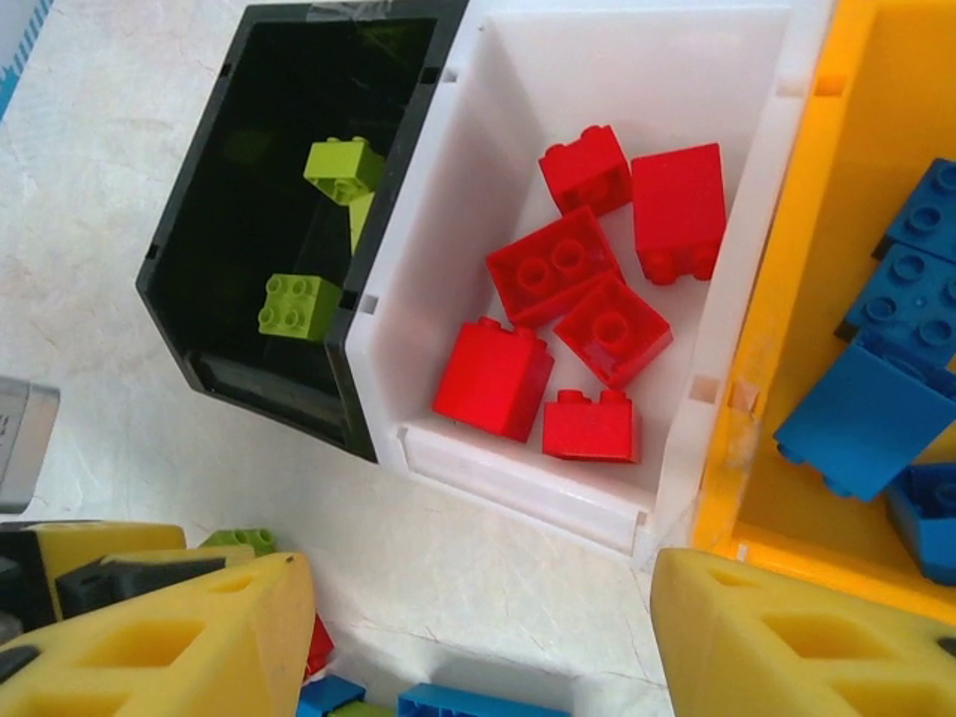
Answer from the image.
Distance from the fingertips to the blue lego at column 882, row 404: 13.8cm.
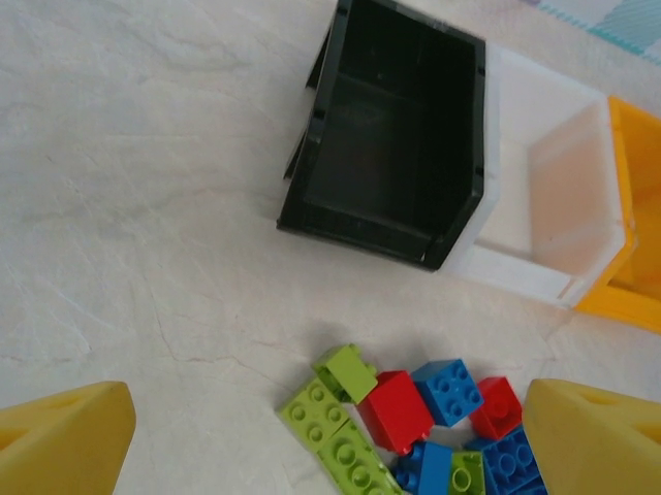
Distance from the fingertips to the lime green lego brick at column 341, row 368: 15.8cm.
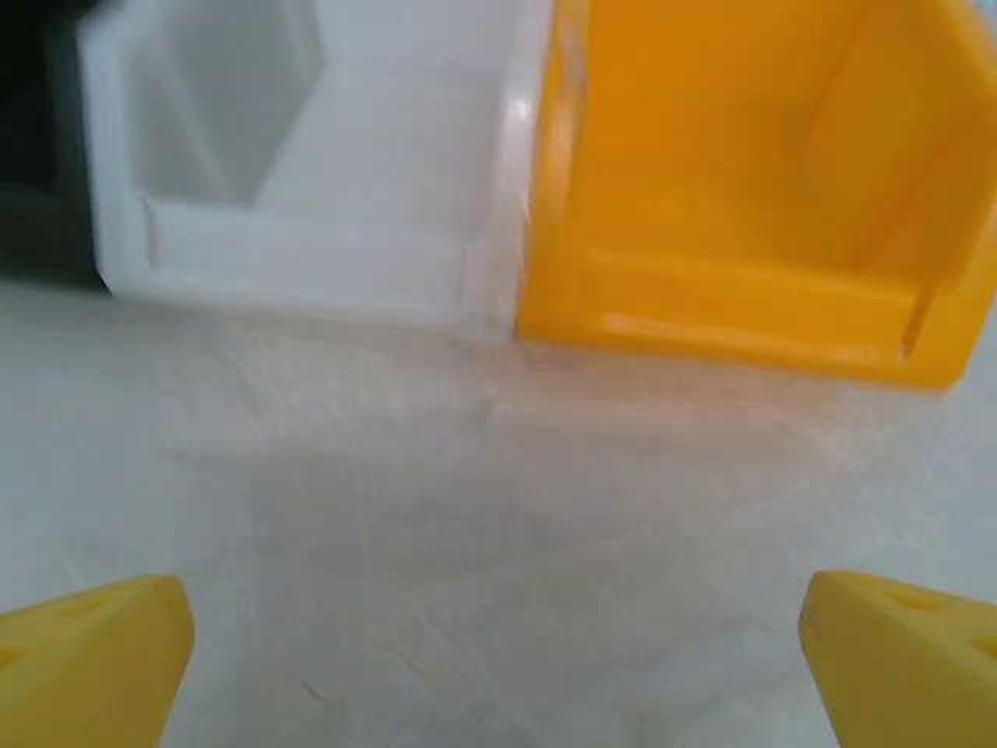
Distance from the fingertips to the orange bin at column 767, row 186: 22.0cm.
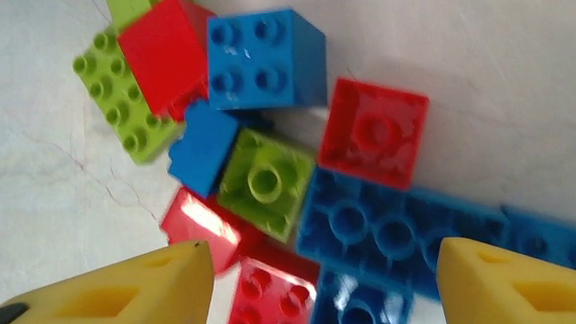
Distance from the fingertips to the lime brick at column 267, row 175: 6.0cm.
